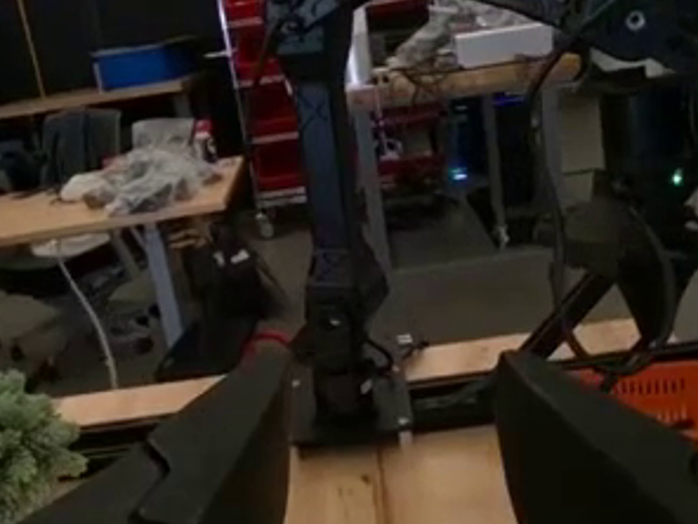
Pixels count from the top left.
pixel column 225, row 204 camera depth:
2.2 m.
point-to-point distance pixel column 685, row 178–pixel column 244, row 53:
3.4 m.
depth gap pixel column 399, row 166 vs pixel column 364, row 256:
2.9 m.
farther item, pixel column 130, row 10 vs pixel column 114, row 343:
Pixel column 130, row 10.
